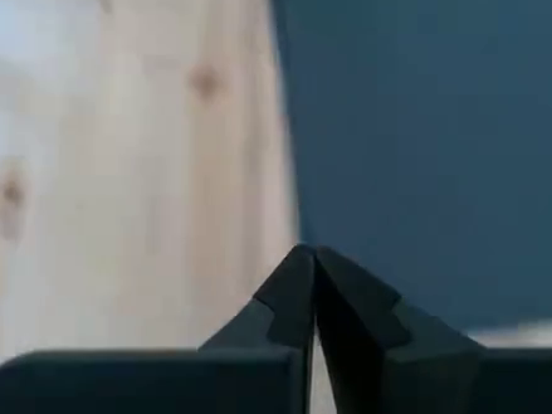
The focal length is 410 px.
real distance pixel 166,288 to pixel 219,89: 10.9 cm
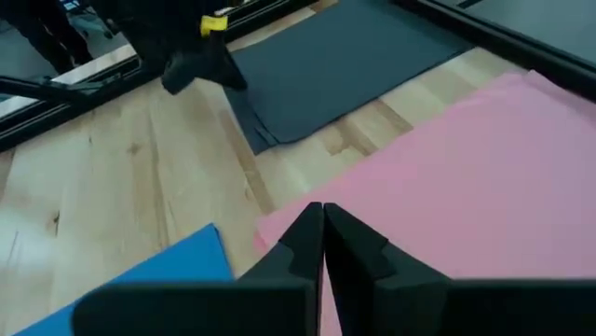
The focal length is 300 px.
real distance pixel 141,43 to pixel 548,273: 54.7 cm
